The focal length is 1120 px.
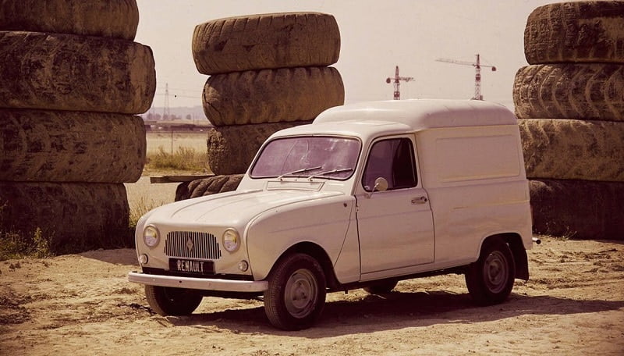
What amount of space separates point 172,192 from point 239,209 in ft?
54.0

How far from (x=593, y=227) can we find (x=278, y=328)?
8.21 meters

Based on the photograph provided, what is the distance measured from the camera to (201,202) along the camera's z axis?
934 cm

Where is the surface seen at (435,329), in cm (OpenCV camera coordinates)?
(96, 117, 862)

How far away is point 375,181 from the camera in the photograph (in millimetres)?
9461

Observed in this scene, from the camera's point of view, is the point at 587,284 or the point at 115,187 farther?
the point at 115,187

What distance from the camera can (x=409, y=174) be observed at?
9.81m

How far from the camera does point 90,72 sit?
13602 mm

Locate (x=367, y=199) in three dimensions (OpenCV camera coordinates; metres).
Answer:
(0.46, 0.18, 9.26)

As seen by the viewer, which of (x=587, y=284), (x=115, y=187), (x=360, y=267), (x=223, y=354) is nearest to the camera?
(x=223, y=354)

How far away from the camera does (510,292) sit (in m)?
10.8

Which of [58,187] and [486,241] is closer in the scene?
[486,241]

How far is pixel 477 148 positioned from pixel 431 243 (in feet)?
4.03

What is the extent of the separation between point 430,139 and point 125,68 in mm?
5273

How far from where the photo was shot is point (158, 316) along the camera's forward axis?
9.52m

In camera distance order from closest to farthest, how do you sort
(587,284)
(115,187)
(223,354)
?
(223,354) < (587,284) < (115,187)

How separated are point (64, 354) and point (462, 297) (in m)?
4.52

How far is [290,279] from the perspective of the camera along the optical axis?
8.62 m

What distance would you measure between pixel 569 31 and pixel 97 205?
7067 millimetres

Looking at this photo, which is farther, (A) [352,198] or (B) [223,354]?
(A) [352,198]

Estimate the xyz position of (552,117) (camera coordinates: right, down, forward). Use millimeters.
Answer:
(3468, -871, 16078)

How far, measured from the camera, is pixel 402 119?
392 inches

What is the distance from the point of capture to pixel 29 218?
1323cm
